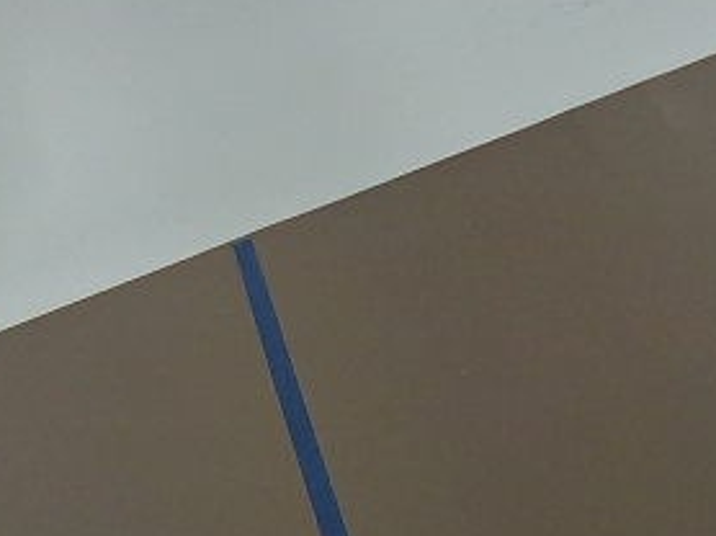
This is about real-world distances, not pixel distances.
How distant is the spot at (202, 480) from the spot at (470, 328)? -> Estimated: 0.129 m.
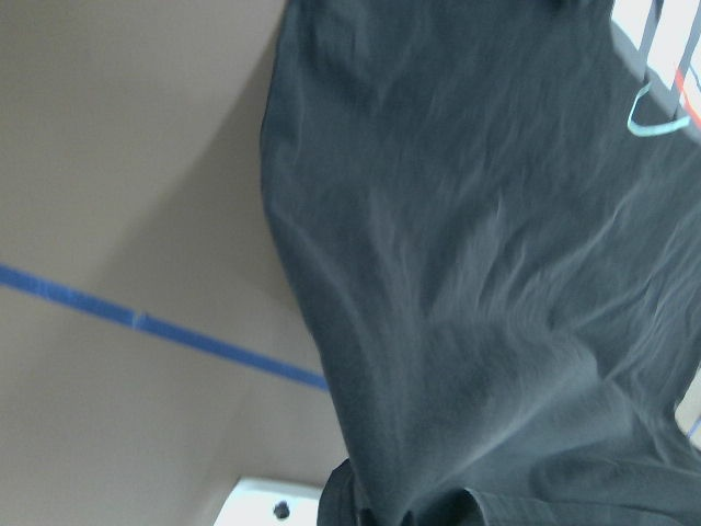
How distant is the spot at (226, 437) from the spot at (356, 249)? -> Estimated: 0.159 m.
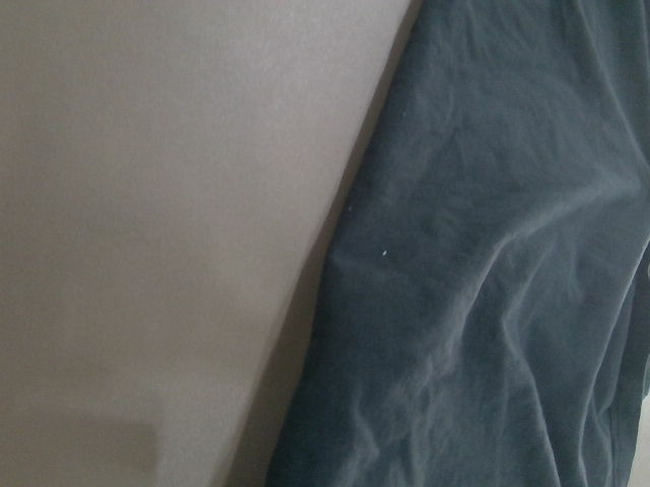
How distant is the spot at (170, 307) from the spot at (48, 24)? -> Estimated: 0.091 m.
